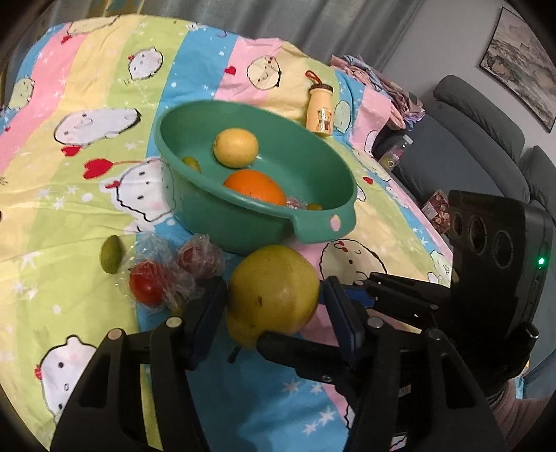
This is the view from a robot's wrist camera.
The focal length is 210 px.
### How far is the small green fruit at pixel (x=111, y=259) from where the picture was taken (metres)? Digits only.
0.120

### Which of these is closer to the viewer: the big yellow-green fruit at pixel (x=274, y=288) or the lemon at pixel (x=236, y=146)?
big yellow-green fruit

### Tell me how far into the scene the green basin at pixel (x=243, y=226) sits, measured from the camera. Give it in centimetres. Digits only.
14.1

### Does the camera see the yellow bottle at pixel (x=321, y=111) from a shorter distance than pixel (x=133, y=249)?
Nope.

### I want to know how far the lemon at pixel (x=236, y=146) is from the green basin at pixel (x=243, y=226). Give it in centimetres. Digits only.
14.5

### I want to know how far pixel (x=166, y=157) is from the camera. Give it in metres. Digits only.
0.120

